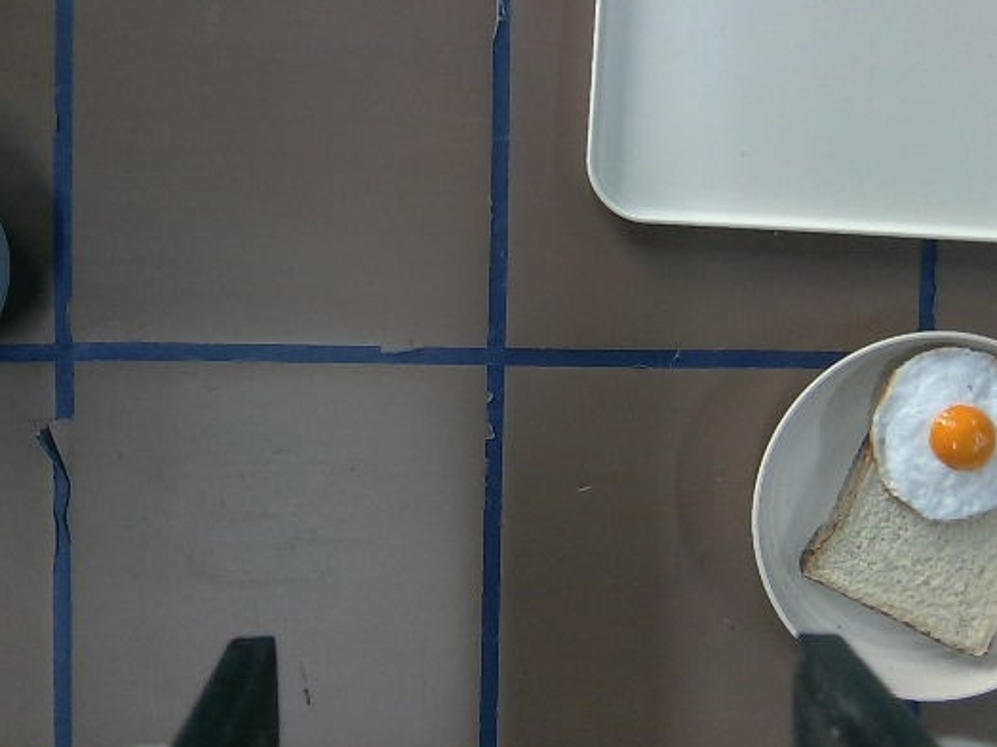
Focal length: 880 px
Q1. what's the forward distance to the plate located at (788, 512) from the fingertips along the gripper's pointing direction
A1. About 32 centimeters.

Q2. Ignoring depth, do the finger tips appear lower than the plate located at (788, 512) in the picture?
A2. Yes.

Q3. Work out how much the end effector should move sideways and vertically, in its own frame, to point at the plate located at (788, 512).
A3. Right: 17 centimeters / down: 7 centimeters.

